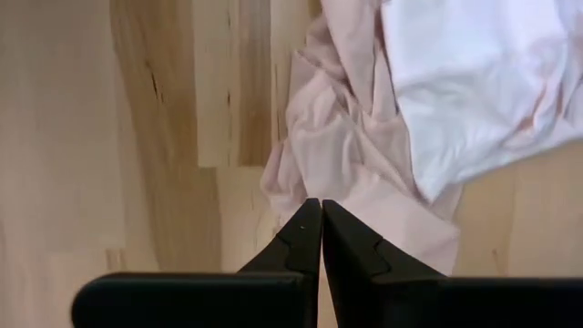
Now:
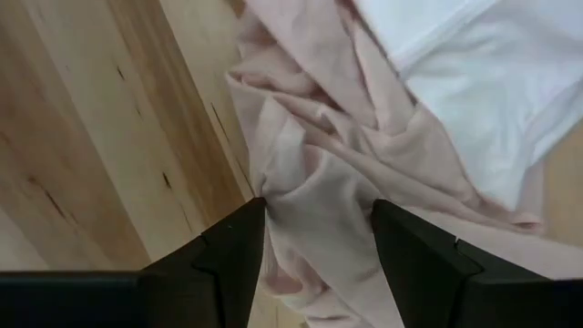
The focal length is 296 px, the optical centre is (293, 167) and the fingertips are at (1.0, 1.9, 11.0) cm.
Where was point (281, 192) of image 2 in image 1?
[306, 129]
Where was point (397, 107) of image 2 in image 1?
[386, 108]
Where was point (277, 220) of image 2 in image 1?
[290, 148]
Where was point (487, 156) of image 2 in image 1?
[431, 163]
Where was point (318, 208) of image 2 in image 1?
[326, 147]
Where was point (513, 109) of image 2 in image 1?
[457, 142]
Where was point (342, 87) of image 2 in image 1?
[359, 84]
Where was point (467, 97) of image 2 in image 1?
[429, 121]
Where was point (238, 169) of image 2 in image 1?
[275, 110]
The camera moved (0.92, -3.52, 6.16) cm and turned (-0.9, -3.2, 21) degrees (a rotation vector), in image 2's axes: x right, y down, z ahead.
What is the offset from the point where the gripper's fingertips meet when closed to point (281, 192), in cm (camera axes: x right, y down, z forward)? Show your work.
Same point in image 1: (306, 129)
Lens distortion: small
With the camera's turn undone = (306, 129) rotated by (0.9, 3.2, -21) degrees = (307, 119)
Shift in y = 119 - 192 = -73 px
Pixels from centre = 119 - 167 = -48 px
Depth = (focal length · move down - pixels from centre · move ahead) / shift = (296 · (-3.52) - (-48) · 6.16) / (-73) = (-1041.92 - (-295.68)) / (-73) = -746.24 / (-73) = 10.2 cm
Right of the camera = (x - centre x) · depth / focal length = (281 - 293) · 10.2 / 296 = -0.4 cm
Down from the camera = (y - centre y) · depth / focal length = (192 - 167) · 10.2 / 296 = 0.9 cm
Offset = (right, down, depth) - fingertips = (-0.4, 0.9, 10.2) - (1.0, 1.9, 11.0) = (-1.4, -1.0, -0.8) cm
Between the fingers? maybe
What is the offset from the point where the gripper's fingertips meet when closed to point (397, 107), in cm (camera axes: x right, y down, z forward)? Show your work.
Same point in image 1: (386, 108)
Lens distortion: small
With the camera's turn undone = (386, 108) rotated by (0.9, 3.2, -21) degrees = (376, 69)
Shift in y = 69 - 107 = -38 px
Pixels from centre = 69 - 167 = -98 px
Depth = (focal length · move down - pixels from centre · move ahead) / shift = (296 · (-3.52) - (-98) · 6.16) / (-38) = (-1041.92 - (-603.68)) / (-38) = -438.24 / (-38) = 11.5 cm
Right of the camera = (x - centre x) · depth / focal length = (397 - 293) · 11.5 / 296 = 4.0 cm
Down from the camera = (y - centre y) · depth / focal length = (107 - 167) · 11.5 / 296 = -2.3 cm
Offset = (right, down, depth) - fingertips = (4.0, -2.3, 11.5) - (1.0, 1.9, 11.0) = (3.0, -4.2, 0.5) cm
Between the fingers? no
